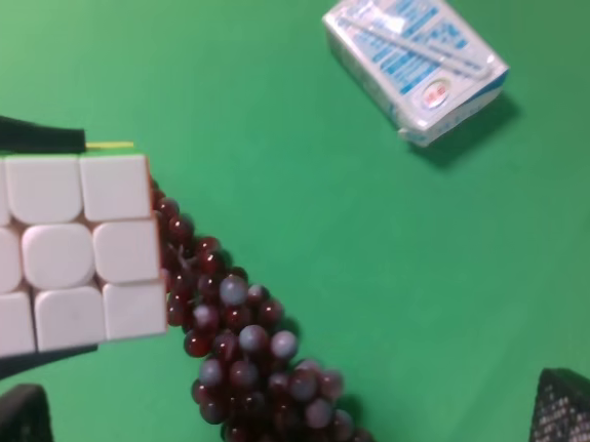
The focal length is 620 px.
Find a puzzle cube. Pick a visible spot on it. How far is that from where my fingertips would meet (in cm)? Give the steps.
Where the fingertips would meet: at (286, 408), depth ~ 12.0 cm
Puzzle cube: at (50, 251), depth ~ 17.4 cm
Ahead = object depth - fingertip depth = 17.4 - 12.0 = 5.4 cm
Right of the fingertips ~ -6.4 cm
Down from the fingertips ~ -3.0 cm
Straight-line distance = sqrt(ahead**2 + right**2 + down**2) = sqrt(5.4**2 + (-6.4)**2 + (-3.0)**2) = 8.9 cm
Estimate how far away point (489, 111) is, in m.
0.42
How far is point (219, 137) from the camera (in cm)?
46.4
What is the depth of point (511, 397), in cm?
39.0
